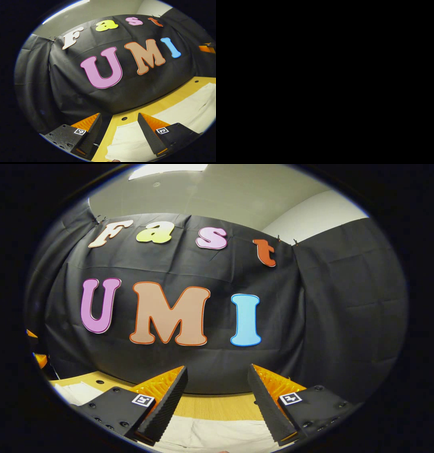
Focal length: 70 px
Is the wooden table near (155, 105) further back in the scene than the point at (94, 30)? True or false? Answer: False.
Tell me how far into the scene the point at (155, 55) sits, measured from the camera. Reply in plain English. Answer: It's about 46.6 cm away.
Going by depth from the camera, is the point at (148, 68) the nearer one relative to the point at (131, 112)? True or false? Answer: True.
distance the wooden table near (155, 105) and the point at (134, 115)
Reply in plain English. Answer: About 21.1 cm, straight-line.
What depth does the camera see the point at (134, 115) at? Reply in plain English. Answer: Roughly 51.2 cm from the viewpoint.
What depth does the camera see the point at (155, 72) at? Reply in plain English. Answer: 47.7 cm from the camera.
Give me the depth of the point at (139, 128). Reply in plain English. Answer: Its depth is about 32.5 cm.
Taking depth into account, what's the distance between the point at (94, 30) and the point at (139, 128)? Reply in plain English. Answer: Somewhere around 104.2 cm.
